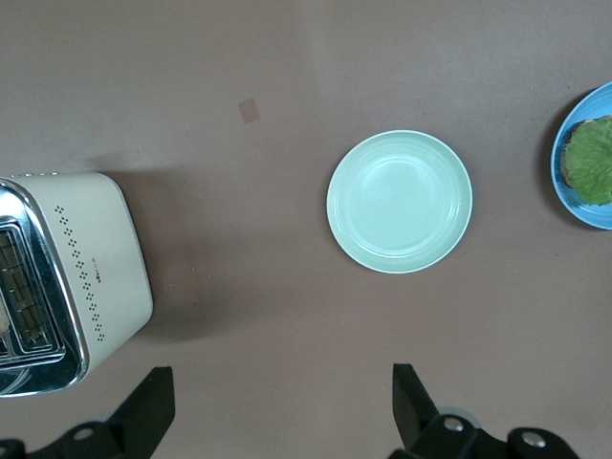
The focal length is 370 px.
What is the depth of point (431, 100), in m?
0.506
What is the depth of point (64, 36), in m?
0.517
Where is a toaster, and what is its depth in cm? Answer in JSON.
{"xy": [72, 277], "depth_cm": 41.2}
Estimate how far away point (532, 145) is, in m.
0.509
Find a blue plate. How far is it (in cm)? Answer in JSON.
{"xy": [563, 187], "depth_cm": 50.5}
